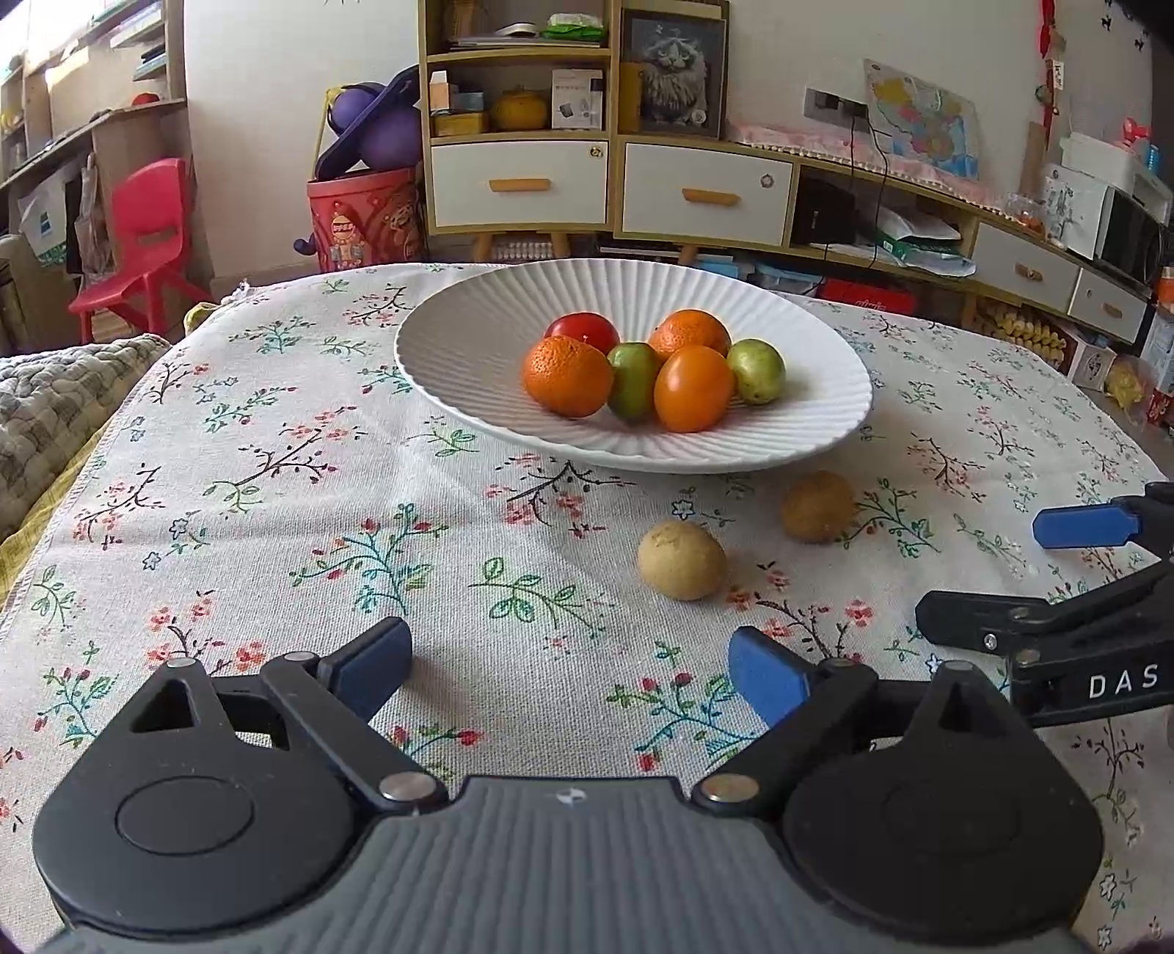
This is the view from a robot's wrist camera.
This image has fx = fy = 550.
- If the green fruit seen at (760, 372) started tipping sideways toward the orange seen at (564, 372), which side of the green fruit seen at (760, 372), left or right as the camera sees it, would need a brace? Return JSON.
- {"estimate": "left"}
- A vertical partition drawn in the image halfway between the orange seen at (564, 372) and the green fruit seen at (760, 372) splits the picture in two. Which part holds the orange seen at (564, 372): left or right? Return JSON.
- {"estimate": "left"}
